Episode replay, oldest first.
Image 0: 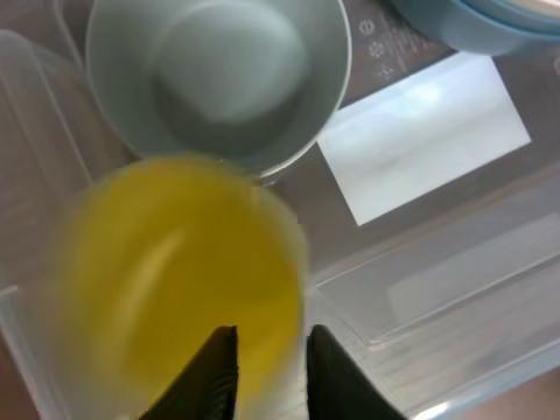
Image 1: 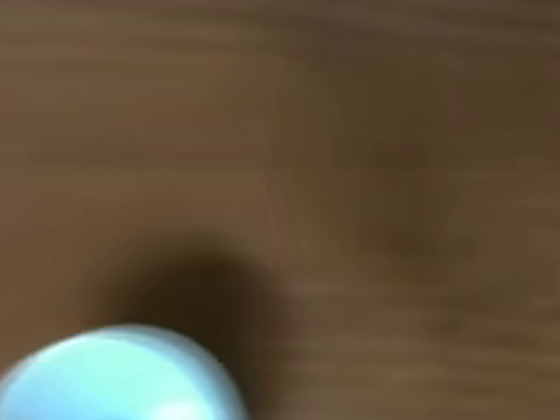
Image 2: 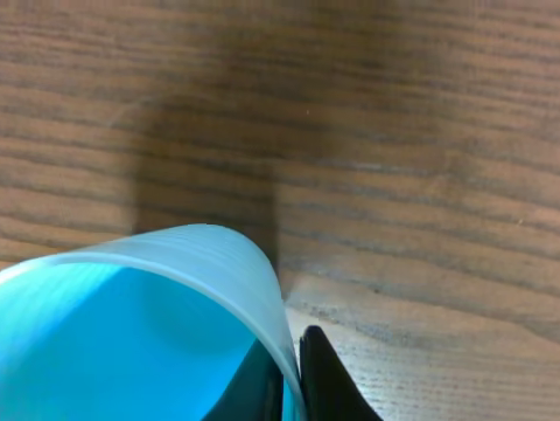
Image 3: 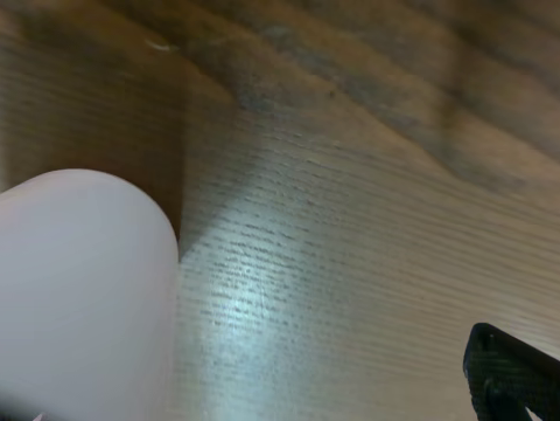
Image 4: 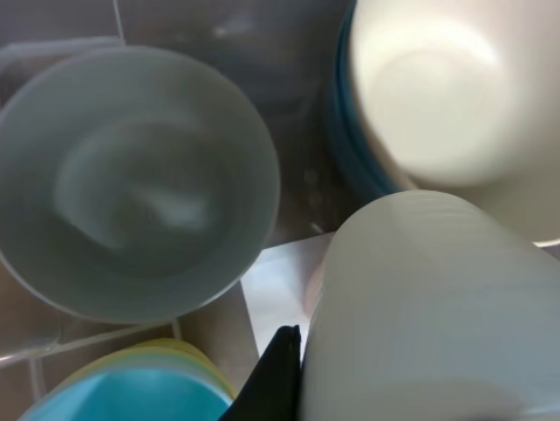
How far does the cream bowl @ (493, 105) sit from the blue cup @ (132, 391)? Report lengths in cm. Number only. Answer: 26.8
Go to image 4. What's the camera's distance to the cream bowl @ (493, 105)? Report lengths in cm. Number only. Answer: 24.1
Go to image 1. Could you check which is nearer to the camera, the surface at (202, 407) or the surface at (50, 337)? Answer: surface at (202, 407)
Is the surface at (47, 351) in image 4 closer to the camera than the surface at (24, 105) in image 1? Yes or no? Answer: yes
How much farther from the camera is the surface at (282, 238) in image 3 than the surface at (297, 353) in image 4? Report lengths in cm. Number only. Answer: 6.3
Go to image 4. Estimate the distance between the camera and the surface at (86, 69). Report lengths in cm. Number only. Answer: 17.2
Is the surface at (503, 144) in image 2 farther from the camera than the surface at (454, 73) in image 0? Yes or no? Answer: no
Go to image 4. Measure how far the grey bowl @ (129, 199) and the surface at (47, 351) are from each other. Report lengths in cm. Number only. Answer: 9.3
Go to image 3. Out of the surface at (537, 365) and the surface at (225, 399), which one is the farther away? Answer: surface at (225, 399)
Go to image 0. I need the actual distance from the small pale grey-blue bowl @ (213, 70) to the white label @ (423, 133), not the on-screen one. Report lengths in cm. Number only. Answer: 13.4
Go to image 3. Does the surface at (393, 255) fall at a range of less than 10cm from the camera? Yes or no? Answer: no
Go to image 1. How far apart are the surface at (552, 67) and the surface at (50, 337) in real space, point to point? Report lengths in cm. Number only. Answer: 23.7
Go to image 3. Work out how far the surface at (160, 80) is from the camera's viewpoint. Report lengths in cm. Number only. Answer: 11.3
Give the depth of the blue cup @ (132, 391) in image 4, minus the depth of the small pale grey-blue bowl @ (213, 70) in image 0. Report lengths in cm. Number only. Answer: -3.2
